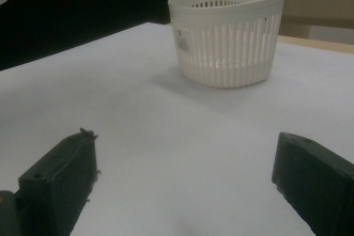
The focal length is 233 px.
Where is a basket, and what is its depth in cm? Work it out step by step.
Location: (226, 41)
Endpoints: (175, 44), (275, 44)
Span in pixels = 275 - 175 = 100 px
Actual span ≈ 12.6 cm
Depth = focal length × actual span / span in pixels = 233 × 12.6 / 100 = 29.4 cm
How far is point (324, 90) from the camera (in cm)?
27.7
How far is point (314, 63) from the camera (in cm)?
33.2
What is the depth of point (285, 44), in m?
0.398
